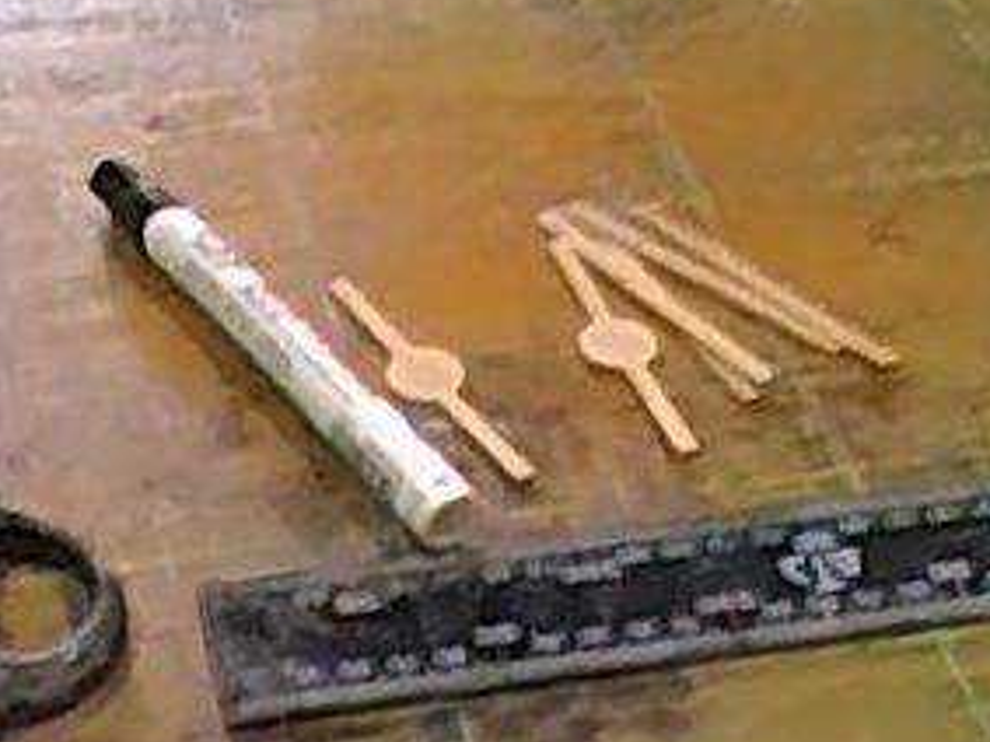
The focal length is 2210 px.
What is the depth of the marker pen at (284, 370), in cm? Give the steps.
Opposite edges: (100, 159), (456, 526)
True size across the line of sight ≈ 11.8 cm
Size in the image = √((456 − 100)² + (526 − 159)²) = 511 px
Depth = focal length × true size / size in the image = 2210 × 11.8 / 511 = 51.0 cm
